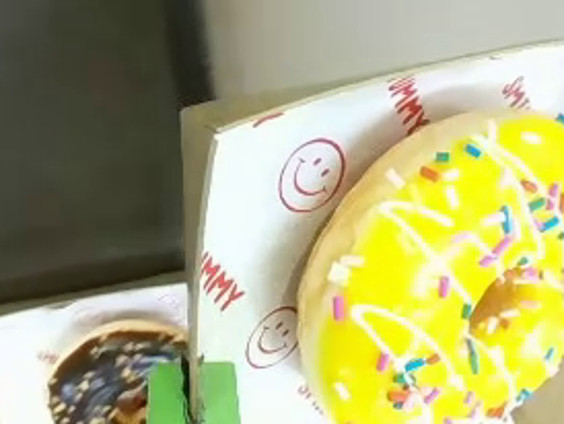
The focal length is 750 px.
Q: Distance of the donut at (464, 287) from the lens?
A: 6.0 inches
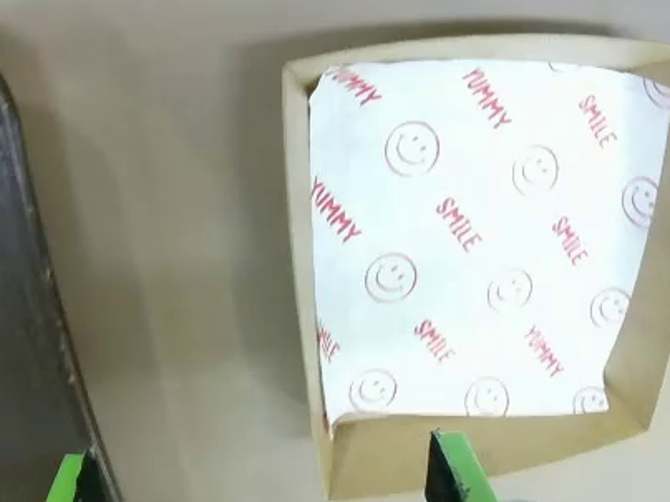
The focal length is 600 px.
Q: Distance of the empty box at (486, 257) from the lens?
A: 8.1 inches
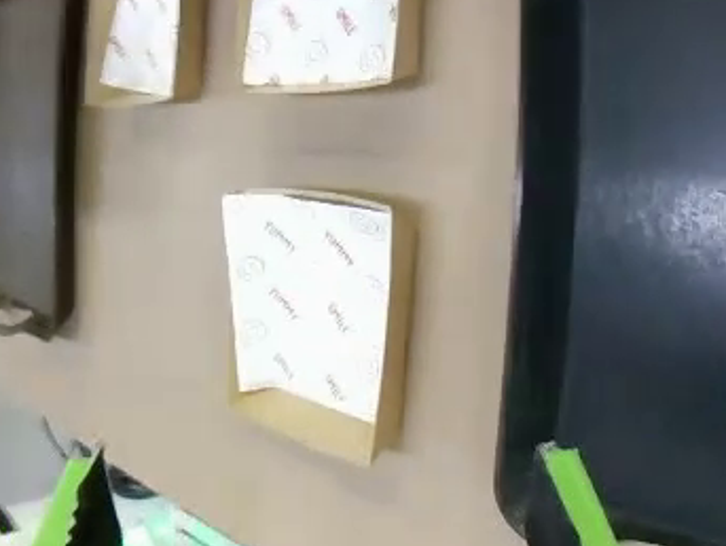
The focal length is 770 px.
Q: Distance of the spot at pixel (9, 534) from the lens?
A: 31.1 inches
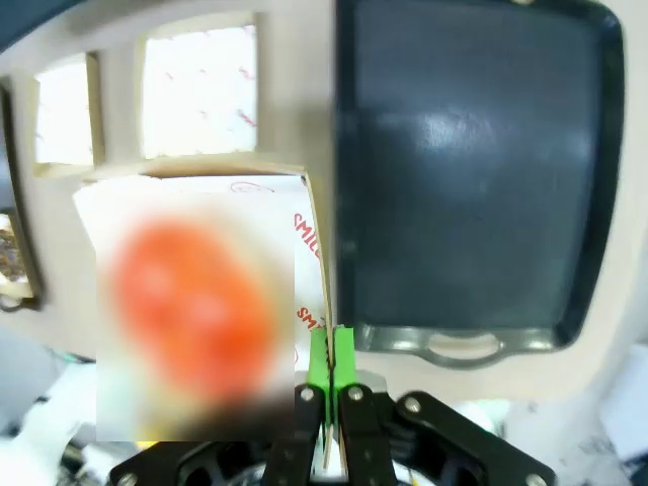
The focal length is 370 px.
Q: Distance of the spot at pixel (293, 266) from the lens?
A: 5.5 inches
